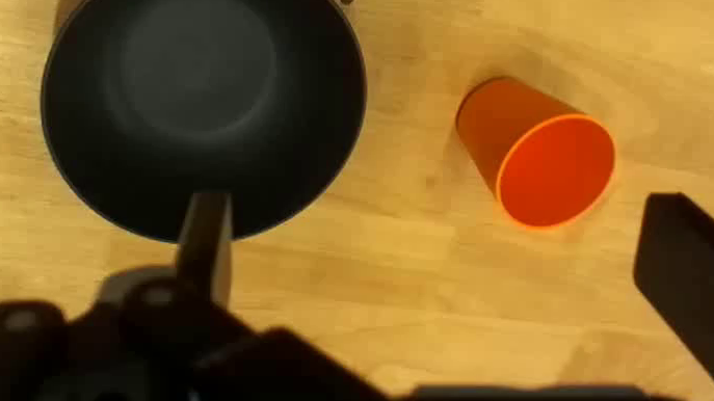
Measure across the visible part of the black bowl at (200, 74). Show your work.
Real size ≈ 17.6 cm
Edge pixels: (41, 103), (366, 85)
Size in the image = √((366 - 41)² + (103 - 85)²) = 325 px
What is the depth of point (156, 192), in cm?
46.6
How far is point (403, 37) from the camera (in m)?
0.486
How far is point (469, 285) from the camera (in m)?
0.594
